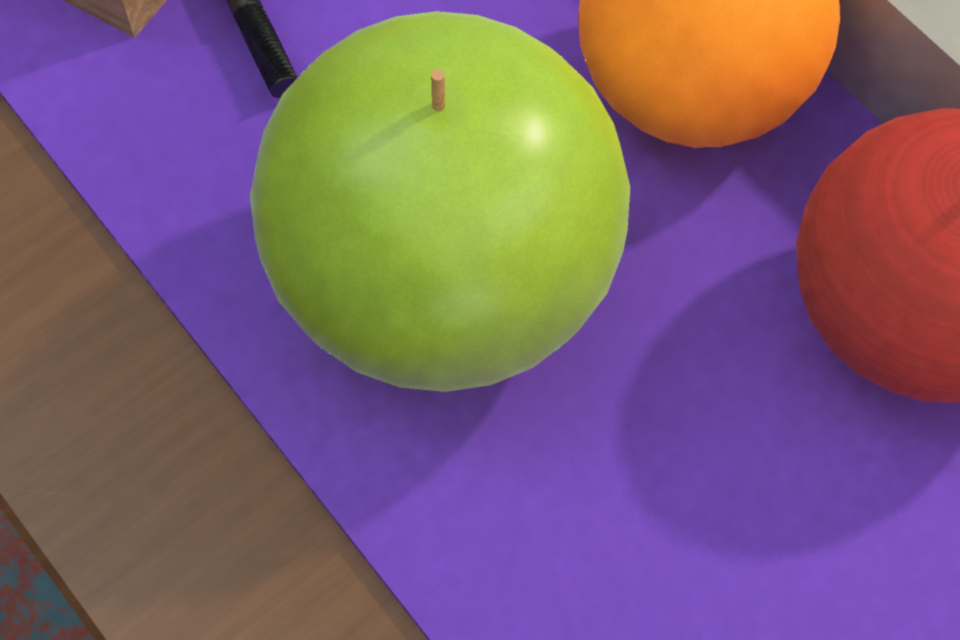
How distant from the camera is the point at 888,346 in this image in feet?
1.01

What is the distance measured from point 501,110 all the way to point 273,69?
0.10 meters

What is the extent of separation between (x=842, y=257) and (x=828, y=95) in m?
0.08

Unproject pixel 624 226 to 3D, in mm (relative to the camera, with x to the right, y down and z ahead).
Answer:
(29, -19, 310)

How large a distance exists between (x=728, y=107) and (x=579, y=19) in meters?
0.04

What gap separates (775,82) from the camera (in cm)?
33.2

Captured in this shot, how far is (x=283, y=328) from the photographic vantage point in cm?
34.7

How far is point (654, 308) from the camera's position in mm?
350

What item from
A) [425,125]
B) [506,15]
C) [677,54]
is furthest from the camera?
[506,15]

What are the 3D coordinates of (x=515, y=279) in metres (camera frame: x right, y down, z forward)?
(0.007, -0.008, 0.288)

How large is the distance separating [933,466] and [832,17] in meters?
0.10

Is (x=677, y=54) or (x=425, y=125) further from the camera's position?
(x=677, y=54)

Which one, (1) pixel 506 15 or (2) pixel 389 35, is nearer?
(2) pixel 389 35

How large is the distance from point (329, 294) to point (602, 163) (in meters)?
0.06

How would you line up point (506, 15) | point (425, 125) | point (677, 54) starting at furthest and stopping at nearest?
point (506, 15) > point (677, 54) > point (425, 125)

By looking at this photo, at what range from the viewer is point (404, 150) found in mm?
284

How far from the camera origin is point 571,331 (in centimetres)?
31.0

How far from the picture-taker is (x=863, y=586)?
0.32 meters

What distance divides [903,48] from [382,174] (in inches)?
5.42

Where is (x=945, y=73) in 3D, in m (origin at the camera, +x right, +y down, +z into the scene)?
(0.105, -0.056, 0.342)

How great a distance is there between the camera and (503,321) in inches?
11.50

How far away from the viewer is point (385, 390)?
34.1cm
